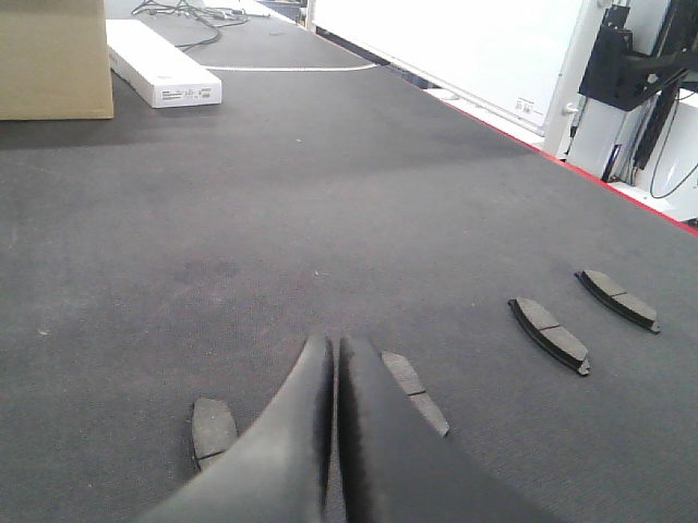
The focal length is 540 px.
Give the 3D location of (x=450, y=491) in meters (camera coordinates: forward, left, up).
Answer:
(0.067, -0.014, -0.031)

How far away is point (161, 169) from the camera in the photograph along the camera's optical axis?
31.78 inches

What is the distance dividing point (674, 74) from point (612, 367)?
1233 millimetres

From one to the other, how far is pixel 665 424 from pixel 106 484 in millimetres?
467

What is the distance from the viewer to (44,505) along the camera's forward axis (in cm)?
35.4

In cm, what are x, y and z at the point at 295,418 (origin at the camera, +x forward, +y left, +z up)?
(8.7, 0.6, -2.9)

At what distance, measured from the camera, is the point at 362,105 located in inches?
47.68

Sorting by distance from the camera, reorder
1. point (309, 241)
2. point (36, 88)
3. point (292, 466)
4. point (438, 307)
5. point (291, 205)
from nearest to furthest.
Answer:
point (292, 466) < point (438, 307) < point (309, 241) < point (291, 205) < point (36, 88)

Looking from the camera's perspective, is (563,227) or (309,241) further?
(563,227)

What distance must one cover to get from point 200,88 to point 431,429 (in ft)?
3.479

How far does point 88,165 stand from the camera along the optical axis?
0.789m

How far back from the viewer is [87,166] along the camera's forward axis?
78.5cm

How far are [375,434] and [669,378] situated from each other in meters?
0.573

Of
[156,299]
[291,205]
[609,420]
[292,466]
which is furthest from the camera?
[291,205]

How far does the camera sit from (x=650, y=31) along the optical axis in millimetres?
1468

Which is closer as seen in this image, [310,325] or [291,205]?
[310,325]

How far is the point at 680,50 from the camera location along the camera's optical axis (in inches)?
55.76

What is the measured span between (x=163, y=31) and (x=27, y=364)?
1.378m

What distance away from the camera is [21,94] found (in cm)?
86.8

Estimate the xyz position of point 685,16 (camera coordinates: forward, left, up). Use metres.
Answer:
(1.403, -0.911, 0.574)

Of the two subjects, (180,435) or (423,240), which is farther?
(423,240)

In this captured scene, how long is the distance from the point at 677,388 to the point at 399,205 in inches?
16.22

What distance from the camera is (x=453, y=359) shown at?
0.523m
